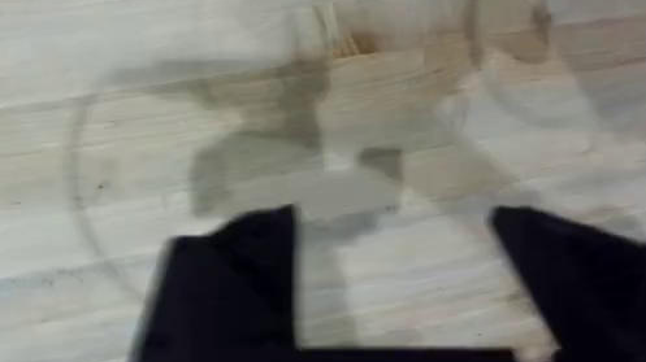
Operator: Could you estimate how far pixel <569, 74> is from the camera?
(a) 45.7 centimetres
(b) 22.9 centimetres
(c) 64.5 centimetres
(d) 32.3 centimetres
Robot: (a)
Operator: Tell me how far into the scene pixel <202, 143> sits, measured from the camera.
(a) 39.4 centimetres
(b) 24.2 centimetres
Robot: (a)
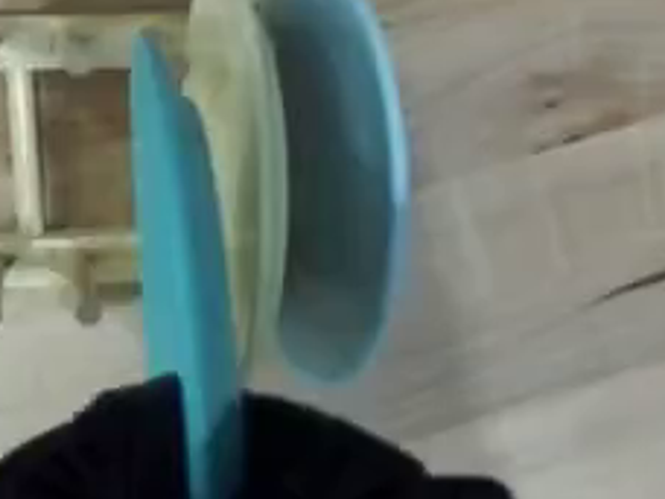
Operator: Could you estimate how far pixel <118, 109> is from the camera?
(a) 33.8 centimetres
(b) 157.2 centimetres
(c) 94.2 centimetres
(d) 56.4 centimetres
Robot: (a)
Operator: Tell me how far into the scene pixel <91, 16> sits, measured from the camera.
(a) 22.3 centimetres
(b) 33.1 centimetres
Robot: (b)
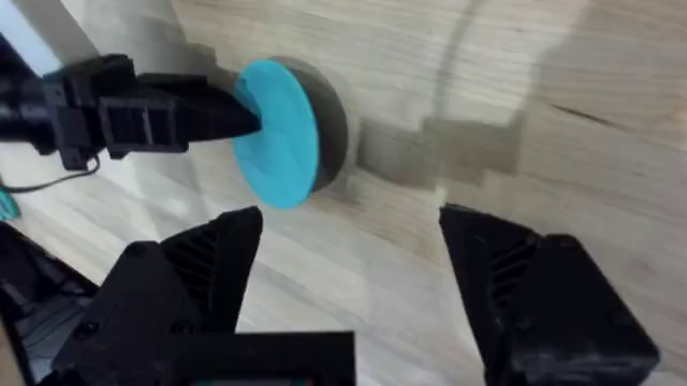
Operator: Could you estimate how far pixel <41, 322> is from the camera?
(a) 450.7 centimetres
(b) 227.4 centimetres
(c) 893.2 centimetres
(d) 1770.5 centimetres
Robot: (b)
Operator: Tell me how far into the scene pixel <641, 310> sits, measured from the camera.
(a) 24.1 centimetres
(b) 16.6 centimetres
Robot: (a)
